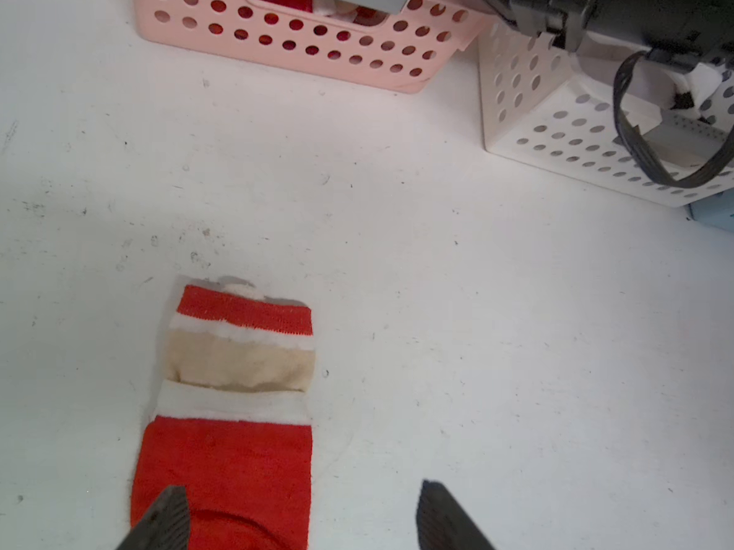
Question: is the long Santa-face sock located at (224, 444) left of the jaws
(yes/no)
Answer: Yes

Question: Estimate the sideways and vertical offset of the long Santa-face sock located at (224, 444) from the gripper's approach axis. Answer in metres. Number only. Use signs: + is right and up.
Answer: [-0.039, -0.070]

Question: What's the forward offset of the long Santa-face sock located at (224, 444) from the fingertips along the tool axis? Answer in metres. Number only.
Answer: 0.080

